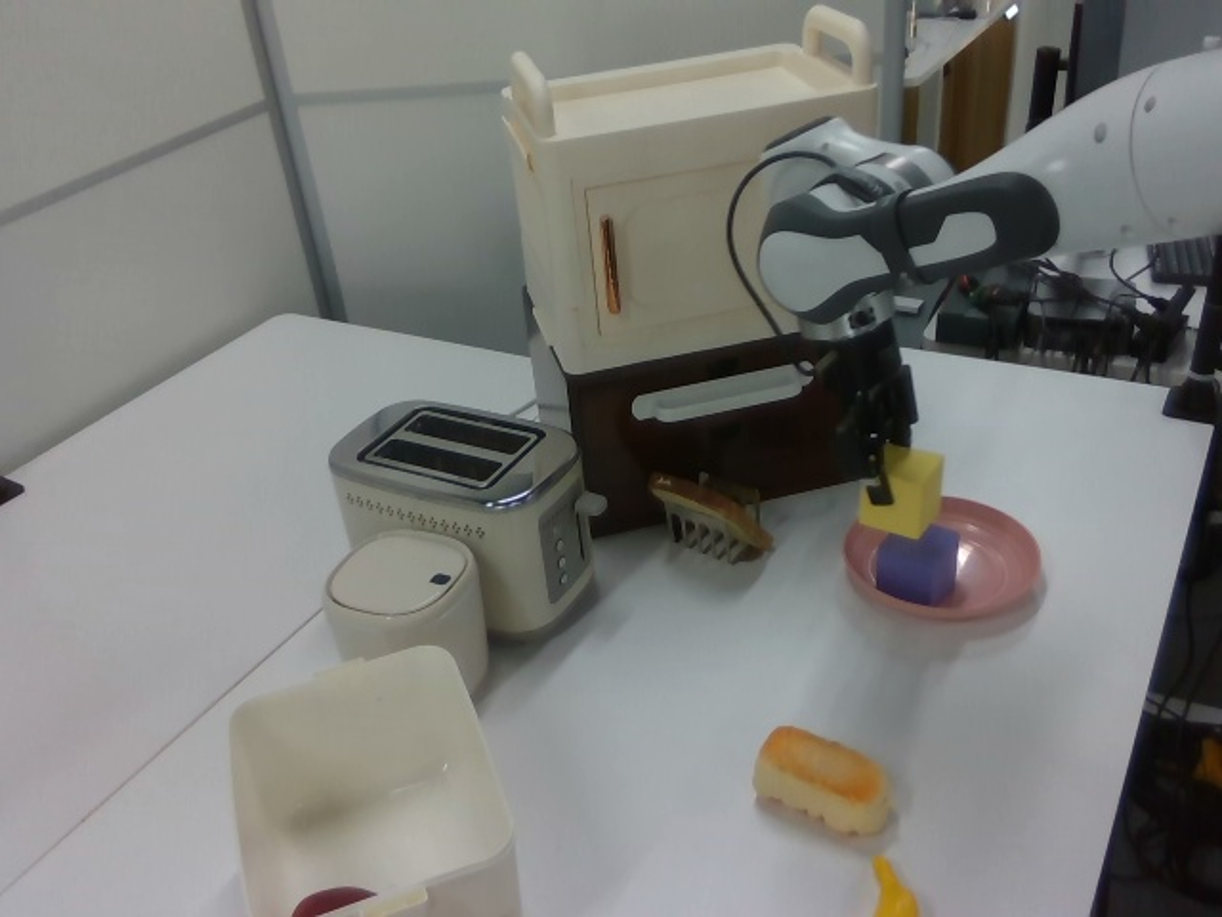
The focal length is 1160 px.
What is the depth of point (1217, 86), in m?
0.657
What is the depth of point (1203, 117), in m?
0.659
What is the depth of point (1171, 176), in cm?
68.2
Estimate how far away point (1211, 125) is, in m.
0.656
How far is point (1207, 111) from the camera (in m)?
0.658
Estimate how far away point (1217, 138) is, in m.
0.654
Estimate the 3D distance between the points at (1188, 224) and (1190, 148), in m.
0.052
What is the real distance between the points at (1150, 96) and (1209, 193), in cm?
7.0
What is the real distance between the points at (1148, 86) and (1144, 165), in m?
0.049
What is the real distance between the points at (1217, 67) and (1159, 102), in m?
0.033
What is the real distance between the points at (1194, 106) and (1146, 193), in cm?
5.6
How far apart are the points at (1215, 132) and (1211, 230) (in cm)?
6.9
